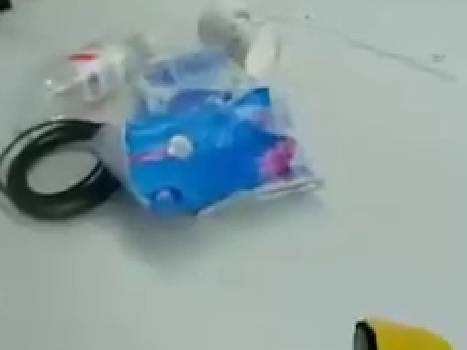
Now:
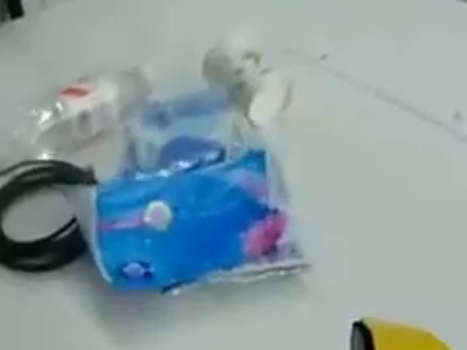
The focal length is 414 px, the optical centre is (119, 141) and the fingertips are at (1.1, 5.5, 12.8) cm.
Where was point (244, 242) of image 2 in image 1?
[260, 165]
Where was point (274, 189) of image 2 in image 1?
[279, 120]
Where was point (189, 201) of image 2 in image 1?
[205, 134]
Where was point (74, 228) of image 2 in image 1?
[101, 171]
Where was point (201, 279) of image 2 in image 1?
[227, 198]
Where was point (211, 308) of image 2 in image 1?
[238, 227]
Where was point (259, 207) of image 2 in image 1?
[268, 136]
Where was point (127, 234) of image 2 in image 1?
[154, 165]
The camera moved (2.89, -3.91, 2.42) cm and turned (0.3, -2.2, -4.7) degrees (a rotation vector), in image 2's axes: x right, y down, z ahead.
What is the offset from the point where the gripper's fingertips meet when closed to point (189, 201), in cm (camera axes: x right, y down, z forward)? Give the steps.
Match in image 1: (205, 134)
Lens distortion: small
Corrected for the turn = (205, 134) rotated by (-0.3, 2.2, 4.7) degrees = (222, 144)
Disparity in y = 144 - 201 = -57 px
Pixels from centre = 144 - 141 = 3 px
Depth = (focal length * move down - pixels from centre * move ahead) / disparity = (414 * (-3.91) - 3 * 2.42) / (-57) = (-1618.74 - 7.26) / (-57) = -1626 / (-57) = 28.5 cm
Right of the camera ~ 5.0 cm
Down from the camera ~ 4.2 cm
From the fingertips = (right, down, depth) - fingertips = (5.0, 4.2, 28.5) - (1.1, 5.5, 12.8) = (3.9, -1.3, 15.7) cm
Between the fingers? no
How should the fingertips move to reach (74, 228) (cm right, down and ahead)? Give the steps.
Match in image 1: (101, 171)
Lens distortion: small
Corrected for the turn = (101, 171) rotated by (-0.3, 2.2, 4.7) degrees = (114, 172)
Disparity in y = 172 - 228 = -56 px
Pixels from centre = 172 - 141 = 31 px
Depth = (focal length * move down - pixels from centre * move ahead) / disparity = (414 * (-3.91) - 31 * 2.42) / (-56) = (-1618.74 - 75.02) / (-56) = -1693.76 / (-56) = 30.2 cm
Right of the camera = (x - centre x) * depth / focal length = (74 - 119) * 30.2 / 414 = -3.3 cm
Down from the camera = (y - centre y) * depth / focal length = (228 - 141) * 30.2 / 414 = 6.3 cm
From the fingertips = (right, down, depth) - fingertips = (-3.3, 6.3, 30.2) - (1.1, 5.5, 12.8) = (-4.4, 0.8, 17.4) cm
Between the fingers? no
